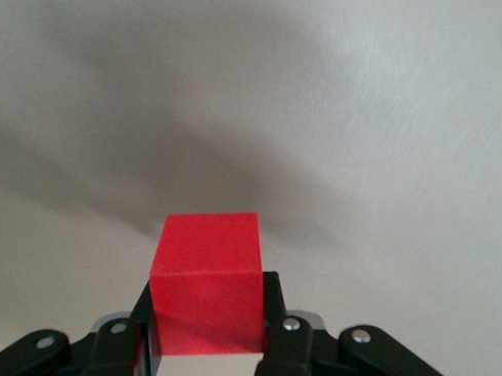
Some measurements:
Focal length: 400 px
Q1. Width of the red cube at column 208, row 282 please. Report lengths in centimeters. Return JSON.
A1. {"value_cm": 3.6}

